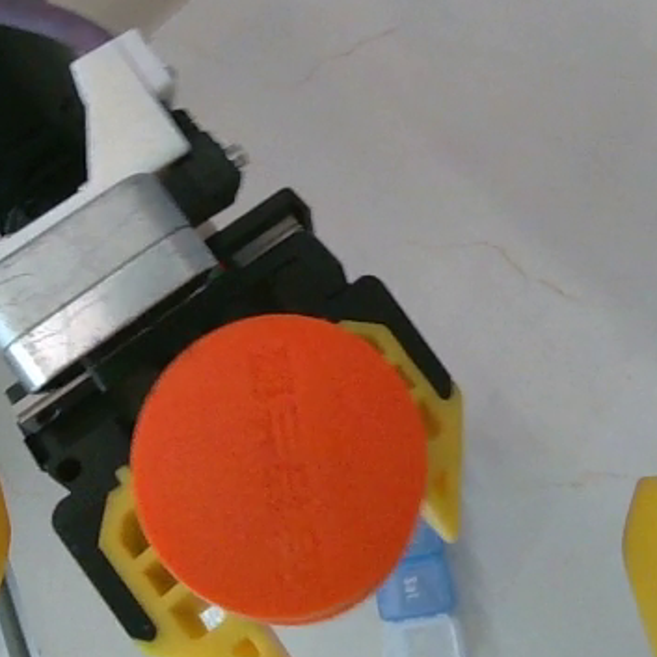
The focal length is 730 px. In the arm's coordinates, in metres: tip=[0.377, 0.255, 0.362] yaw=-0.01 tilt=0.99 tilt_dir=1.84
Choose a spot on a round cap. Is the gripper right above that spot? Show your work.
Round cap: pixel (278, 449)
Going straight down, the gripper lands at: (379, 528)
Gap right in the picture ≈ -0.014 m
Gap up in the picture ≈ 0.012 m
Picture right, in the arm's axes = (cos(yaw), sin(yaw)) = (cos(-0.01), sin(-0.01)) = (1.000, -0.010)
Picture up, in the arm's axes = (-sin(yaw), cos(yaw)) = (0.010, 1.000)
Move = gap right × picture right + gap up × picture up = -0.014 × (1.000, -0.010) + 0.012 × (0.010, 1.000) = (-0.014, 0.012) m
New position = tip + move = (0.377, 0.255) + (-0.014, 0.012) = (0.363, 0.267) m
Distance to move = √((-0.014)² + 0.012²) = 0.018 m
Lined up (within 0.02 m)? 0.018 < 0.02, so yes
